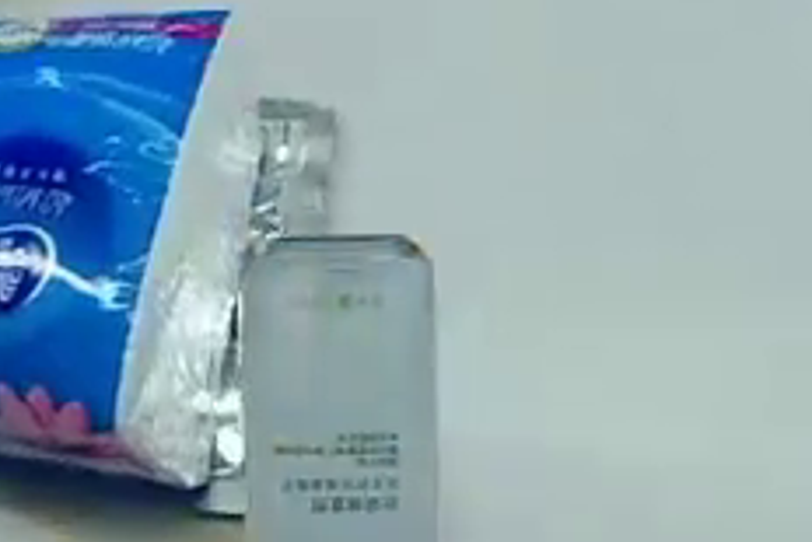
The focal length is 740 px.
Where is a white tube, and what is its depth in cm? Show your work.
Position in the image: (344, 480)
Opposite edges: (245, 510), (434, 506)
Apparent size = sqrt((434 - 245)^2 + (510 - 506)^2) = 189 px
True size: about 2.7 cm
Distance from the camera = focal length * true size / apparent size = 740 * 2.7 / 189 = 10.6 cm
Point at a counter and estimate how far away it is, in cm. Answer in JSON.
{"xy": [687, 96], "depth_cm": 21.1}
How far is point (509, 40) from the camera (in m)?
0.229
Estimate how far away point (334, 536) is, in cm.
9.9
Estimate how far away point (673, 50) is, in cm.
22.2
